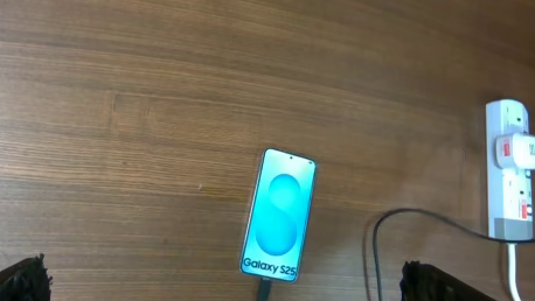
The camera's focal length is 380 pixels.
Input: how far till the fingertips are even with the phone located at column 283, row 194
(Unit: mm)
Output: Roughly 305 millimeters
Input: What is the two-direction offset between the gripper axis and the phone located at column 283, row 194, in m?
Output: 0.06 meters right, 0.17 meters down
